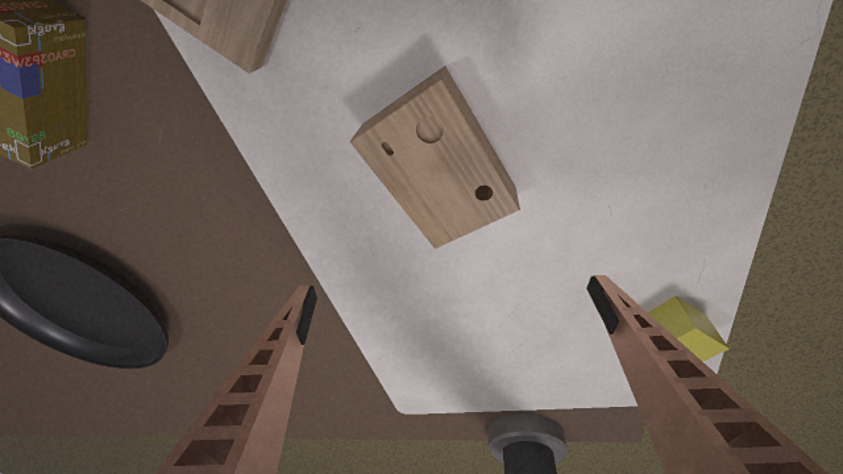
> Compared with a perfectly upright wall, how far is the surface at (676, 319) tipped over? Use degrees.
0
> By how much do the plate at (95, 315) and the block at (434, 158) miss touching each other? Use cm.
27.4
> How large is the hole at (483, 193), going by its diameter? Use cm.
1.1
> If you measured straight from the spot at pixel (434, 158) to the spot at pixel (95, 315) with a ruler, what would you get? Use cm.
41.6
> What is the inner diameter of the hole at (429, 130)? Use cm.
1.5
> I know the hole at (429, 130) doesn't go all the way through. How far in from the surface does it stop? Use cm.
0.3
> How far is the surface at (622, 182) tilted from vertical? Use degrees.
90
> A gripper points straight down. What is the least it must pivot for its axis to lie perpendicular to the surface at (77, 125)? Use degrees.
90
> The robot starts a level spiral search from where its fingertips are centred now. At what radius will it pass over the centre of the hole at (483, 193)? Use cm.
1.6
